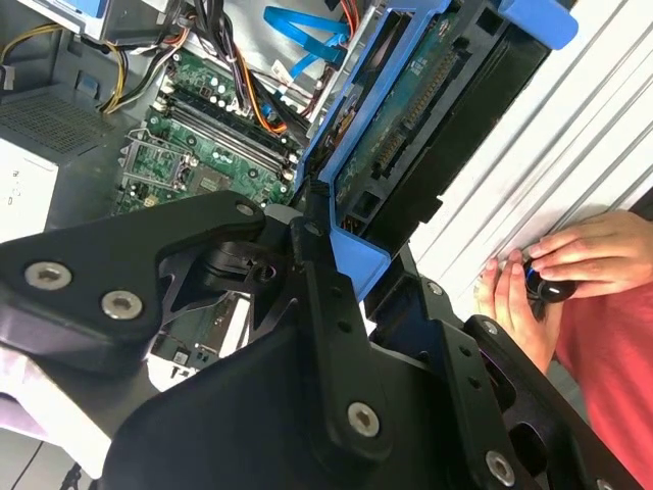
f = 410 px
> How far do you reckon the surface at x=536, y=327 is from the surface at x=551, y=65?
Approximately 0.303 m
> Can you estimate how far the surface at x=540, y=78 is from the surface at x=207, y=262?
Approximately 0.440 m
> Which one is less deep in the scene, the surface at x=207, y=262 or the surface at x=540, y=78?
The surface at x=207, y=262
> Depth to the surface at x=551, y=65, please.
Approximately 0.413 m
